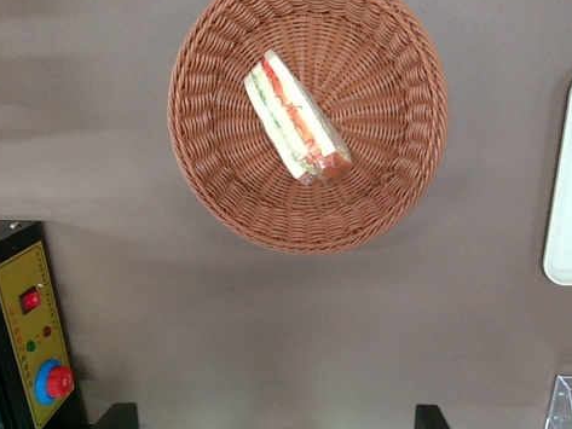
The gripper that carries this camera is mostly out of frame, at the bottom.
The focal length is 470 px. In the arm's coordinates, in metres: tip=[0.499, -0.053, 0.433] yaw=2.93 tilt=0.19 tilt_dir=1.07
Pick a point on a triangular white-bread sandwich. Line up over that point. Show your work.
Triangular white-bread sandwich: at (313, 151)
Spot straight below the gripper: (322, 182)
Offset right in the image ~ -0.004 m
Offset up in the image ~ 0.050 m
Image right, in the arm's axes = (cos(yaw), sin(yaw)) = (cos(2.93), sin(2.93)) = (-0.978, 0.210)
Image up, in the arm's axes = (-sin(yaw), cos(yaw)) = (-0.210, -0.978)
Move = offset right * image right + offset up * image up = -0.004 * (-0.978, 0.210) + 0.050 * (-0.210, -0.978) = (-0.007, -0.050) m
Goal = tip + move = (0.499, -0.053) + (-0.007, -0.050) = (0.492, -0.103) m
Length of the move = sqrt((-0.007)**2 + (-0.050)**2) = 0.050 m
Already lined up (within 0.02 m)? 0.050 >= 0.02, so no
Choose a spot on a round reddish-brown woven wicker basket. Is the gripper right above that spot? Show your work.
Round reddish-brown woven wicker basket: at (348, 38)
Spot straight below the gripper: (322, 182)
Offset right in the image ~ 0.029 m
Offset up in the image ~ 0.157 m
Image right, in the arm's axes = (cos(yaw), sin(yaw)) = (cos(2.93), sin(2.93)) = (-0.978, 0.210)
Image up, in the arm's axes = (-sin(yaw), cos(yaw)) = (-0.210, -0.978)
Move = offset right * image right + offset up * image up = 0.029 * (-0.978, 0.210) + 0.157 * (-0.210, -0.978) = (-0.061, -0.147) m
Goal = tip + move = (0.499, -0.053) + (-0.061, -0.147) = (0.438, -0.200) m
Length of the move = sqrt((-0.061)**2 + (-0.147)**2) = 0.159 m
Lined up (within 0.02 m)? 0.159 >= 0.02, so no
